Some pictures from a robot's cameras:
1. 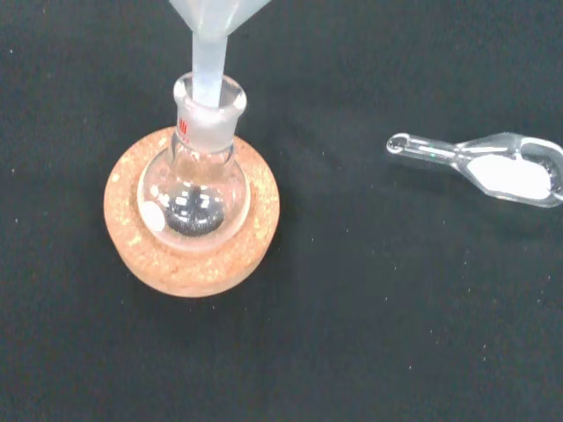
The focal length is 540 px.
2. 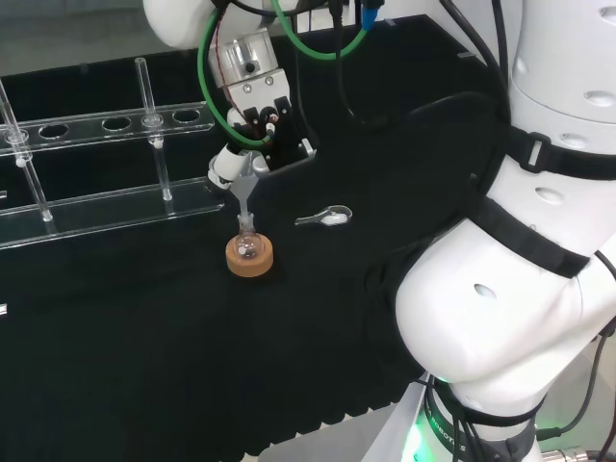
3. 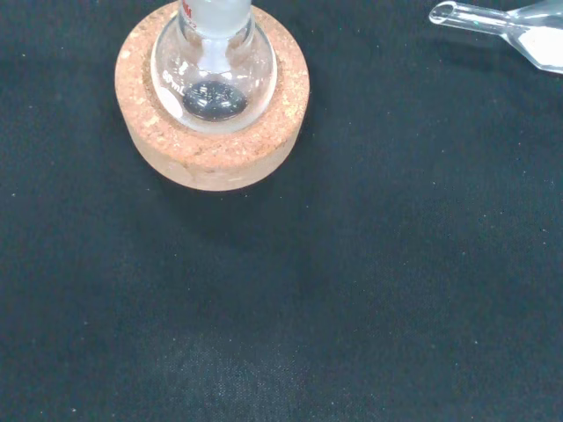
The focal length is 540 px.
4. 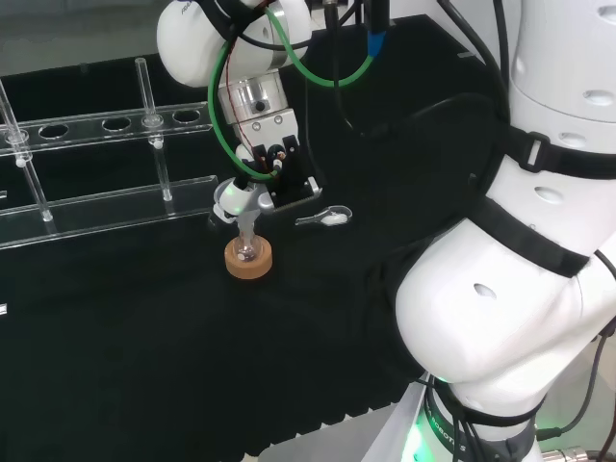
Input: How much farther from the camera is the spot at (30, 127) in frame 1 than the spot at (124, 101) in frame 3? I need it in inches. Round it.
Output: 2in
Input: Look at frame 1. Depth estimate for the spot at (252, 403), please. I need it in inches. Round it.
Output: 10in
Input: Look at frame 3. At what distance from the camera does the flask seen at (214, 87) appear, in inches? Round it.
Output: 8in
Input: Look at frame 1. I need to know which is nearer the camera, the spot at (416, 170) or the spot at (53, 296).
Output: The spot at (53, 296)
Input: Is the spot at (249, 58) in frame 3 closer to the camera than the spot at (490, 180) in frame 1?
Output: Yes
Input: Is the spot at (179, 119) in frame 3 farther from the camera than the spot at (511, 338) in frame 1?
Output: No
